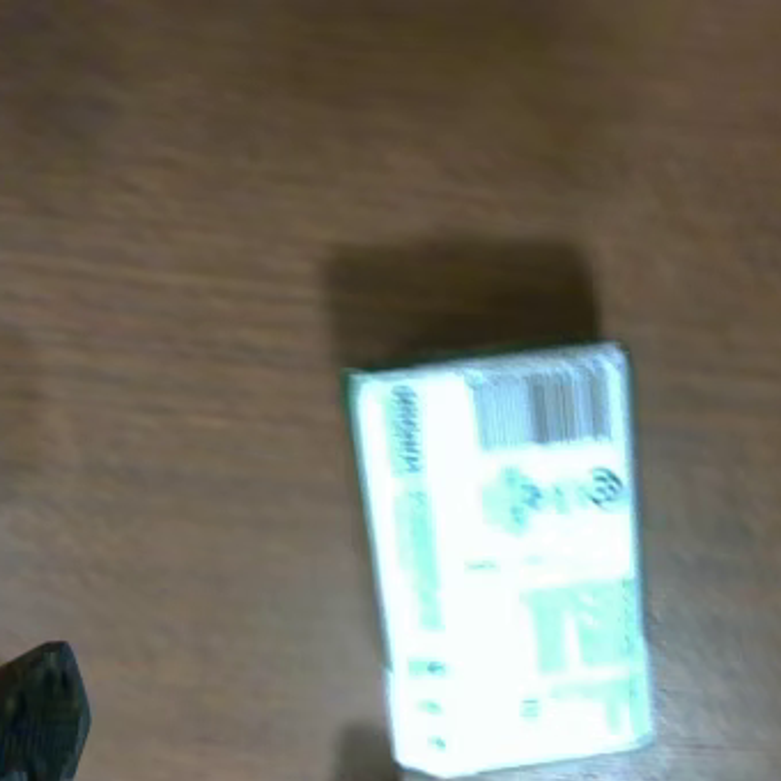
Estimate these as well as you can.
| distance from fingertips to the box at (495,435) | 2.3 in |
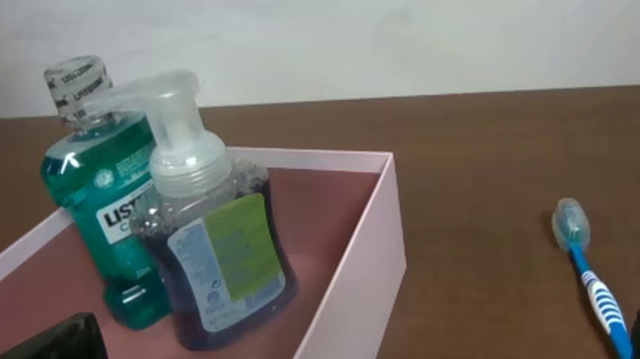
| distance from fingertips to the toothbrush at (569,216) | 11.9 in |
